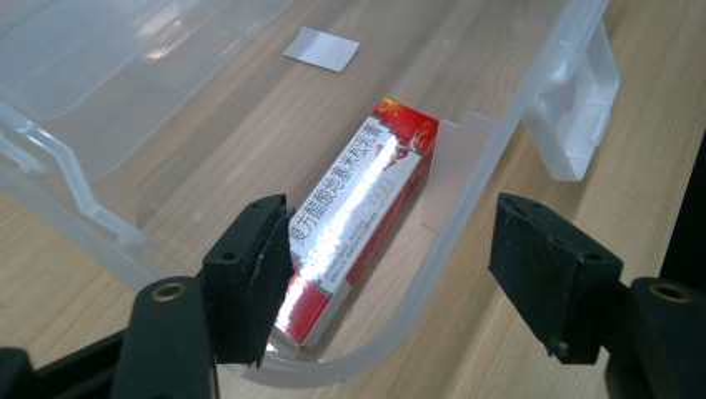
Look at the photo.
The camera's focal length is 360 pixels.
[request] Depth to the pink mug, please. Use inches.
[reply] Pink mug not visible.
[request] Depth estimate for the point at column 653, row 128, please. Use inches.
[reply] Approx. 9.1 in.
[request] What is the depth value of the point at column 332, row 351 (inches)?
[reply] Approx. 7.2 in.
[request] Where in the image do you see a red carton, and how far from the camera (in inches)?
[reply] column 358, row 218, 7.3 in
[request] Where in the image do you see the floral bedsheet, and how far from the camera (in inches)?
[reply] No floral bedsheet in view.
